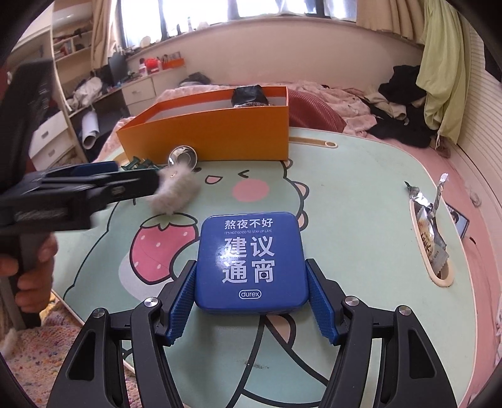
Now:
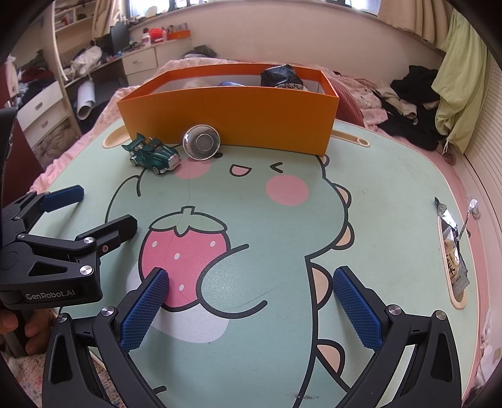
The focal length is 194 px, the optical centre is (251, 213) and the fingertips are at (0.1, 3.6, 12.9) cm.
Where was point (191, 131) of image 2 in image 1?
[175, 152]
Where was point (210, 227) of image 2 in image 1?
[185, 222]
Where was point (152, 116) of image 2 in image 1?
[145, 141]
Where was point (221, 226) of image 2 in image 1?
[193, 220]
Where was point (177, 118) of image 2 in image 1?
[164, 141]
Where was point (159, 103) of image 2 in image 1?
[150, 130]
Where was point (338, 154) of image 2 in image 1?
[302, 157]
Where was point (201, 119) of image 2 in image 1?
[182, 141]
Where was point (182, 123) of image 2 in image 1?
[168, 146]
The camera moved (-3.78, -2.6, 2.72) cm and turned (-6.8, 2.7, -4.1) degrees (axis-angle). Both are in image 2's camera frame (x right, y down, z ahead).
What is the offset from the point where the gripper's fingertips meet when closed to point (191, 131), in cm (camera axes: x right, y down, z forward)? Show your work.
Match in image 1: (175, 152)
Lens distortion: too large to triangulate
Depth ≈ 17.0 cm
Right of the camera ≈ -5.8 cm
Down from the camera ≈ -7.9 cm
Offset = (right, down, depth) - fingertips = (-5.8, -7.9, 17.0) - (0.1, 3.6, 12.9) = (-5.9, -11.5, 4.1) cm
If I closed now, would that point be between the fingertips? no
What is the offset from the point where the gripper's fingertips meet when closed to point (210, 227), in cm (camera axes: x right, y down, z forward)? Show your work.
Match in image 1: (185, 222)
Lens distortion: too large to triangulate
Depth ≈ 13.6 cm
Right of the camera = (x - centre x) * depth / focal length = (210 - 251) * 13.6 / 194 = -2.9 cm
Down from the camera = (y - centre y) * depth / focal length = (227 - 213) * 13.6 / 194 = 1.0 cm
Offset = (right, down, depth) - fingertips = (-2.9, 1.0, 13.6) - (0.1, 3.6, 12.9) = (-3.0, -2.6, 0.7) cm
If I closed now, would that point be between the fingertips? no
